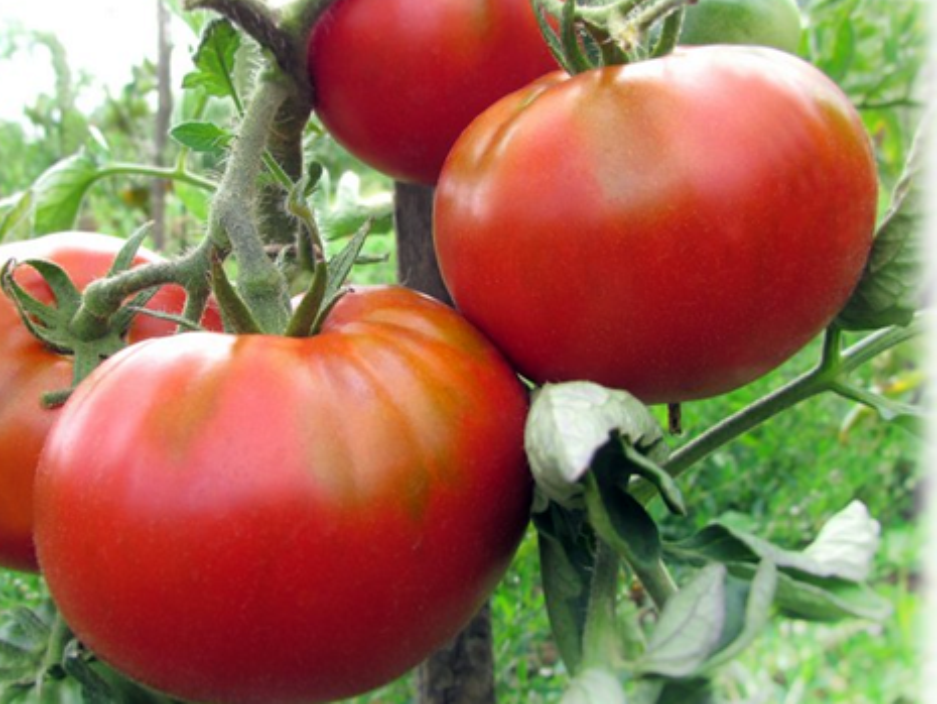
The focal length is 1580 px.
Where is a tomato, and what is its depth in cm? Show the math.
Pixel: (659, 220)
Endpoints: (442, 261), (873, 180)
Size in pixels = sqrt((873 - 442)^2 + (261 - 180)^2) = 439 px
Physical size: about 9.3 cm
Distance = focal length * physical size / size in pixels = 1580 * 9.3 / 439 = 33.5 cm
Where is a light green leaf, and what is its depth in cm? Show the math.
Pixel: (895, 257)
Endpoints: (875, 327), (927, 126)
Size in pixels = sqrt((927 - 875)^2 + (327 - 126)^2) = 208 px
Physical size: about 4.7 cm
Distance = focal length * physical size / size in pixels = 1580 * 4.7 / 208 = 35.7 cm
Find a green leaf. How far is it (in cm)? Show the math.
Pixel: (807, 569)
Endpoints: (667, 545), (887, 602)
Size in pixels = sqrt((887 - 667)^2 + (602 - 545)^2) = 227 px
Physical size: about 4.5 cm
Distance = focal length * physical size / size in pixels = 1580 * 4.5 / 227 = 31.3 cm
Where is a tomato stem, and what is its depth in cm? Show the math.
Pixel: (788, 394)
Endpoints: (633, 491), (925, 317)
Size in pixels = sqrt((925 - 633)^2 + (491 - 317)^2) = 340 px
Physical size: about 8.4 cm
Distance = focal length * physical size / size in pixels = 1580 * 8.4 / 340 = 39.0 cm
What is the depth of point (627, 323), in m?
0.333
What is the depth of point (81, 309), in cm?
38.1
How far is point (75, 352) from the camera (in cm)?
38.9
